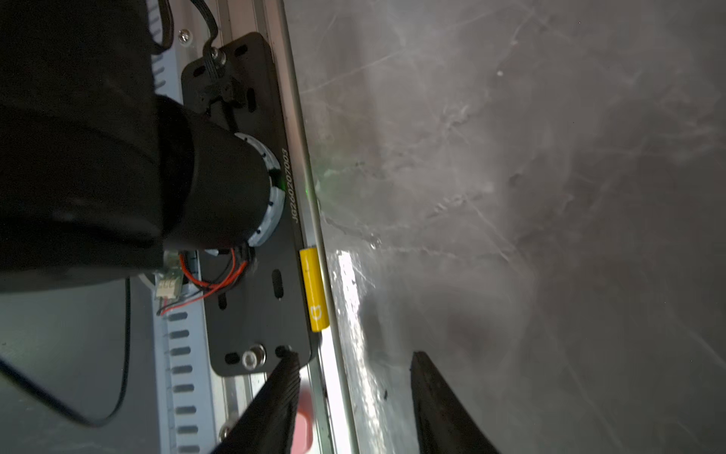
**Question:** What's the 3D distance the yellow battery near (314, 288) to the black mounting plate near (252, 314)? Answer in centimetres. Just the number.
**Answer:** 4.2

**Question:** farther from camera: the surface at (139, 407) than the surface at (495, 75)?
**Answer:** Yes.

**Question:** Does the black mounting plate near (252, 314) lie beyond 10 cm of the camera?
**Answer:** Yes.

